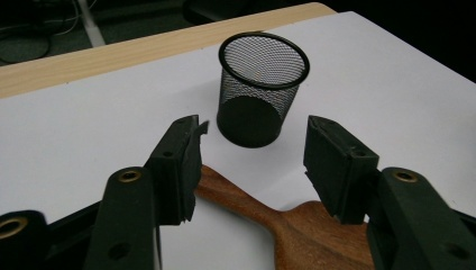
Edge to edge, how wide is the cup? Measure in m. about 0.078 meters
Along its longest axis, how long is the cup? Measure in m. about 0.127 meters
